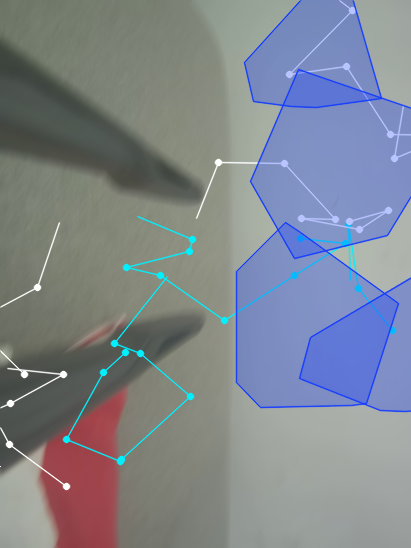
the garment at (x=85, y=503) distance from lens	24 centimetres
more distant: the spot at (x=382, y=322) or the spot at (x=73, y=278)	the spot at (x=382, y=322)
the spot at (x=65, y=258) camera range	23 centimetres
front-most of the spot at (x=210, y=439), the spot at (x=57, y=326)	the spot at (x=57, y=326)
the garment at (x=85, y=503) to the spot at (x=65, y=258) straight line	21 centimetres
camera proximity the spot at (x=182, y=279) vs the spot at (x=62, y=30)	the spot at (x=62, y=30)
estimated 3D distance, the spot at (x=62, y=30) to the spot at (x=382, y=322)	63 centimetres
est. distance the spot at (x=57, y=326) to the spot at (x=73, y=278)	4 centimetres
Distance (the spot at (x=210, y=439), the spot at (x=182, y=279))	27 centimetres
